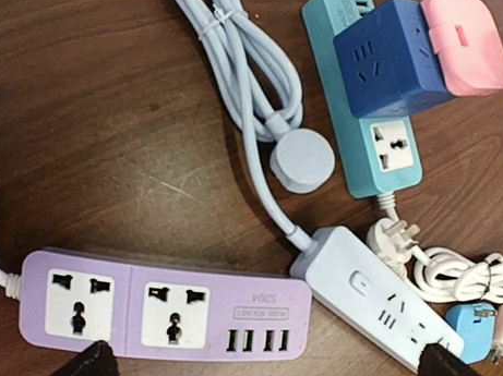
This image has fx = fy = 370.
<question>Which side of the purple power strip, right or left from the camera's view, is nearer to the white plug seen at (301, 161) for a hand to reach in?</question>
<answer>Right</answer>
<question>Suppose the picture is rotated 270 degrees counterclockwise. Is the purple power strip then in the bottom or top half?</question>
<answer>Top</answer>
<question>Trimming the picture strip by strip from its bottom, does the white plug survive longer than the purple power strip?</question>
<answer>Yes</answer>
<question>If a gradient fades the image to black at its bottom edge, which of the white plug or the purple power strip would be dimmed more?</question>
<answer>The purple power strip</answer>
